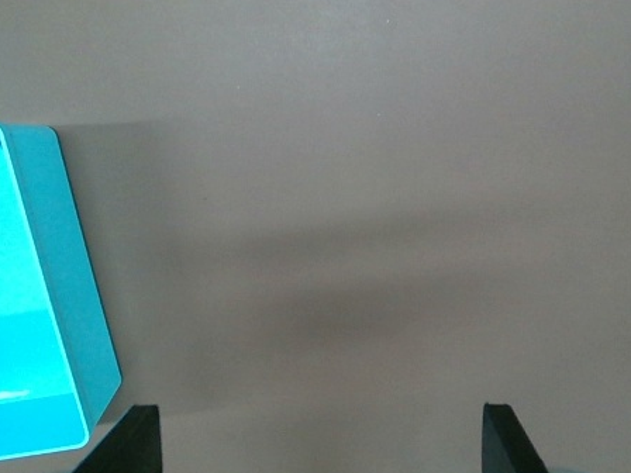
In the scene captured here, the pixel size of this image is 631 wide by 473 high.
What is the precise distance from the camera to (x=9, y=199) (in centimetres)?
60.6

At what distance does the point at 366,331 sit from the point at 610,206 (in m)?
0.297

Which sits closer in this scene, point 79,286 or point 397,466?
point 79,286

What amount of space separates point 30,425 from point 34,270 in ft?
0.540

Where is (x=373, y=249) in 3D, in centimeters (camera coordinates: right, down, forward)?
(6.4, 1.4, 59.0)

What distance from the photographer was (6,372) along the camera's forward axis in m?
0.660

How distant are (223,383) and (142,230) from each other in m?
0.197

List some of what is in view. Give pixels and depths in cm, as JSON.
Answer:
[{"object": "bin", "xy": [78, 286], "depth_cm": 58.0}]

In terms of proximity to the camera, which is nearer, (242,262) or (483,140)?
(483,140)

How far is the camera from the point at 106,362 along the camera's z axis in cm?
61.7

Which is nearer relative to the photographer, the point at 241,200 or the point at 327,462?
the point at 241,200

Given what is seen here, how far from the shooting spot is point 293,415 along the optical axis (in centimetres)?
64.9

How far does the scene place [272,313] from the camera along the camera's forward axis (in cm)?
61.8

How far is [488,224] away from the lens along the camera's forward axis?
1.883ft

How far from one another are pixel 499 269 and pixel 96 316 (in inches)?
17.28

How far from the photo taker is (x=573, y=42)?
1.704 feet

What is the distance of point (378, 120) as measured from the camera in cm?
55.4

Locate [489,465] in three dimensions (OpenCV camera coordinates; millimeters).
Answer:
(45, 59, 141)
